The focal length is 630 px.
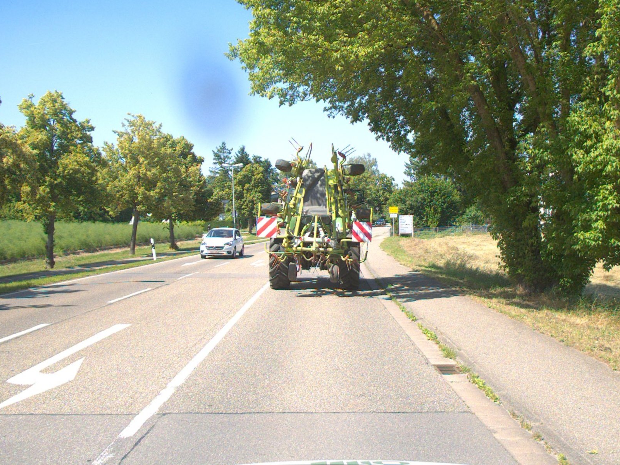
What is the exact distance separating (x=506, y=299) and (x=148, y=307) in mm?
7407

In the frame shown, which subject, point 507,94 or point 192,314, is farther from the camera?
point 507,94

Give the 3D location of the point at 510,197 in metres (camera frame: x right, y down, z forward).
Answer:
(4.41, -0.74, 13.66)

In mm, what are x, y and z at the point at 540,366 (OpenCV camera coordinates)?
(2483, 1378, 6681)

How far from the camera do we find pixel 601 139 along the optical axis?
32.4ft

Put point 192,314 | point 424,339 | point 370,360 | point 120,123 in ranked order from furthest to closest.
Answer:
1. point 120,123
2. point 192,314
3. point 424,339
4. point 370,360

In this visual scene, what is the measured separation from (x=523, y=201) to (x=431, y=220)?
5629 cm

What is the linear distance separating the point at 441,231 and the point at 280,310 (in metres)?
59.4

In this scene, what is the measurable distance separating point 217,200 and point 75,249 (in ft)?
38.8

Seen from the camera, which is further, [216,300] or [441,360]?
[216,300]

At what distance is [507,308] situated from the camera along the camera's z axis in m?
11.1

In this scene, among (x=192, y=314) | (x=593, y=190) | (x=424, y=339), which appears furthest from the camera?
(x=192, y=314)

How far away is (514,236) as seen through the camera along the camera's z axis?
591 inches

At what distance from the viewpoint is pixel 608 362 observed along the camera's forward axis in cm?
671

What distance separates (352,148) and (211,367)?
778cm

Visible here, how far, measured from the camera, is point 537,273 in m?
14.7

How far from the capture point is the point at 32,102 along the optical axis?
1260 inches

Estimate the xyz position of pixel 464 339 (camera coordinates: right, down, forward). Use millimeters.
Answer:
(2096, 1391, 8474)

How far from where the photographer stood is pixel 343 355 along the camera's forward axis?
25.1 feet

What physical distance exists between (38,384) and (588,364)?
5.70 meters

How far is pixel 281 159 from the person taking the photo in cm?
1403

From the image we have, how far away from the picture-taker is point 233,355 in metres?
7.79

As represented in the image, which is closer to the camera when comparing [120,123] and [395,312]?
[395,312]
